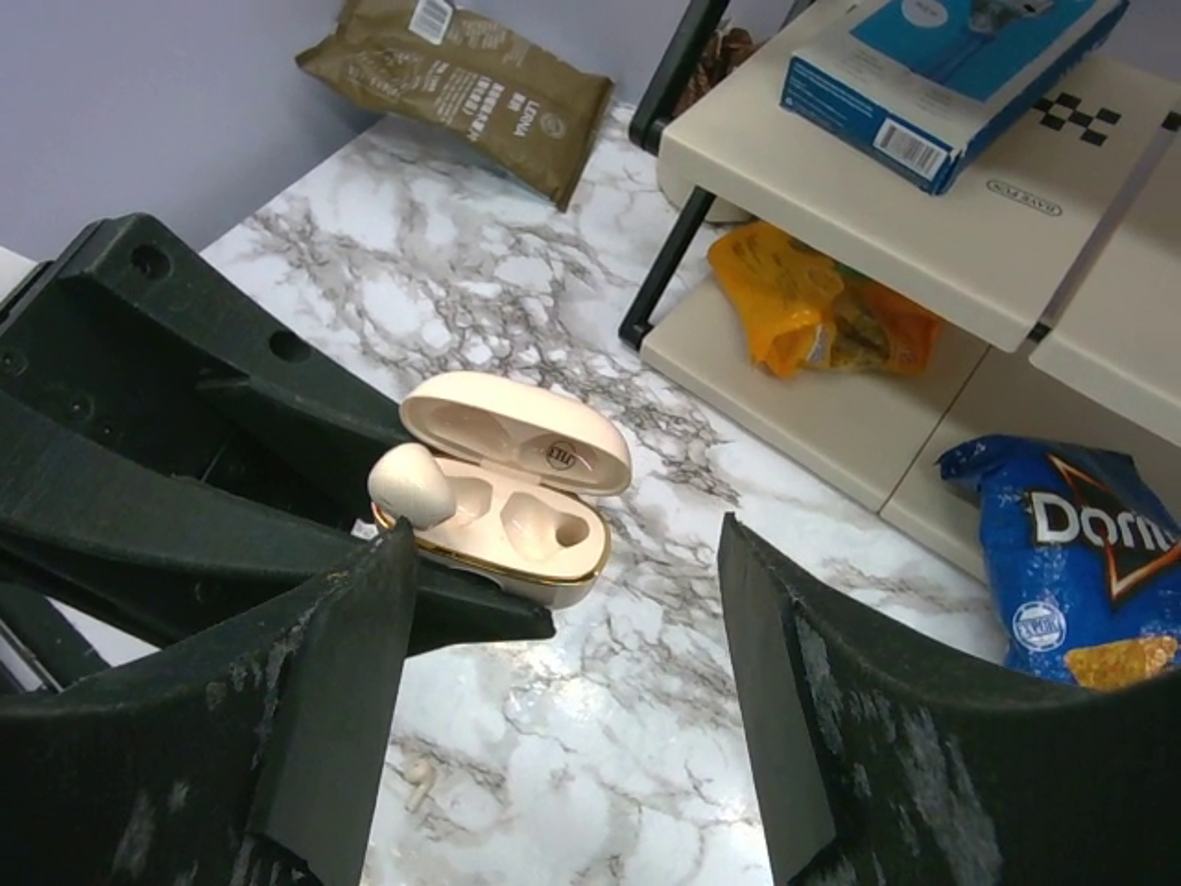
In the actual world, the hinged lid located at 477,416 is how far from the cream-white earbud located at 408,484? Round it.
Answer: 2 centimeters
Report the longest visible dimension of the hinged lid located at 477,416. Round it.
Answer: 5 centimeters
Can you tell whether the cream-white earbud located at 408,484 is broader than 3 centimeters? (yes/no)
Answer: No
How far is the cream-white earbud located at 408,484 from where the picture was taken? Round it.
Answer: 15 centimeters
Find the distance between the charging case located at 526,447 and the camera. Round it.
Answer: 16 centimeters
